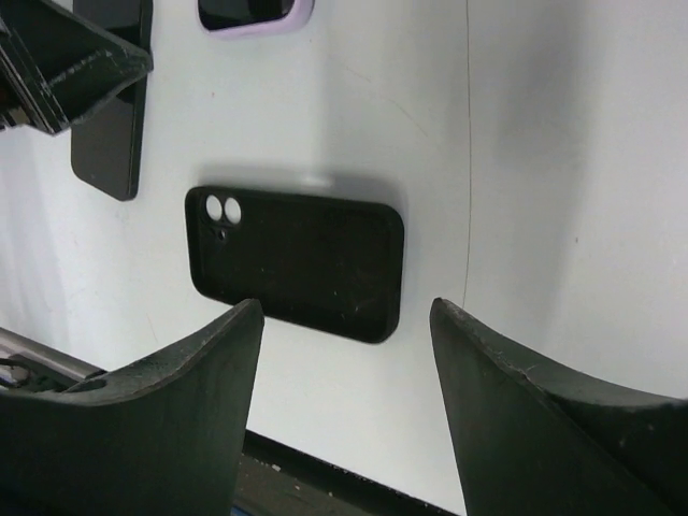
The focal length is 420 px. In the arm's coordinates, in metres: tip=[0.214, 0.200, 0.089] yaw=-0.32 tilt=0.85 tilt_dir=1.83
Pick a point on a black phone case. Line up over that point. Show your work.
Black phone case: at (320, 260)
Where the gripper would land: (423, 259)
Error right in the picture ~ -0.058 m
Error up in the picture ~ -0.006 m
Picture right, in the arm's axes = (cos(yaw), sin(yaw)) = (cos(-0.32), sin(-0.32)) = (0.949, -0.315)
Picture up, in the arm's axes = (-sin(yaw), cos(yaw)) = (0.315, 0.949)
Move = error right * picture right + error up * picture up = -0.058 * (0.949, -0.315) + (-0.006) * (0.315, 0.949) = (-0.057, 0.013) m
New position = tip + move = (0.214, 0.200) + (-0.057, 0.013) = (0.157, 0.213) m
Length of the move = sqrt((-0.057)**2 + 0.013**2) = 0.058 m
Lined up already (within 0.02 m)? 0.058 >= 0.02, so no
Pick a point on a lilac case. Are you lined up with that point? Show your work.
Lilac case: at (297, 18)
Where the gripper would land: (423, 259)
Error right in the picture ~ -0.065 m
Error up in the picture ~ 0.119 m
Picture right, in the arm's axes = (cos(yaw), sin(yaw)) = (cos(-0.32), sin(-0.32)) = (0.949, -0.315)
Picture up, in the arm's axes = (-sin(yaw), cos(yaw)) = (0.315, 0.949)
Move = error right * picture right + error up * picture up = -0.065 * (0.949, -0.315) + 0.119 * (0.315, 0.949) = (-0.024, 0.133) m
New position = tip + move = (0.214, 0.200) + (-0.024, 0.133) = (0.190, 0.333) m
Length of the move = sqrt((-0.024)**2 + 0.133**2) = 0.135 m
Lined up (within 0.02 m)? 0.135 >= 0.02, so no
